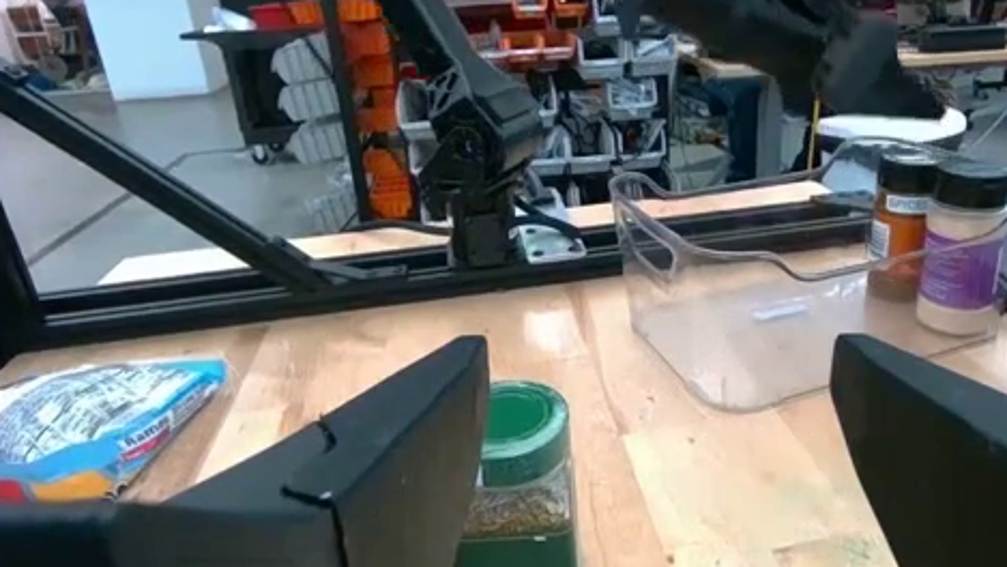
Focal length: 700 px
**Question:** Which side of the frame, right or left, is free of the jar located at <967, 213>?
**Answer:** left

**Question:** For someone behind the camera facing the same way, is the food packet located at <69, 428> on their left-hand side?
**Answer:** yes

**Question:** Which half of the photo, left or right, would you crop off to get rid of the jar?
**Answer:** right

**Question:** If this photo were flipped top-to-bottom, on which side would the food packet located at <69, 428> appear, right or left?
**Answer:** left

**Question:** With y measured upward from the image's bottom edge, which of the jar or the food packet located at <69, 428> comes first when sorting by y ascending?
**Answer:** the food packet

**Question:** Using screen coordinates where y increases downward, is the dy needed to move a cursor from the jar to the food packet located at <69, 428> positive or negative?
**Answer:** positive

